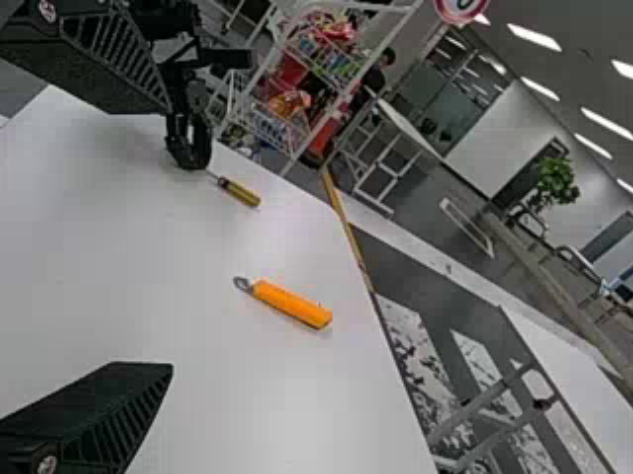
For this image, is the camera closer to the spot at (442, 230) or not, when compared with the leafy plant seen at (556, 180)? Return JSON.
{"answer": true}

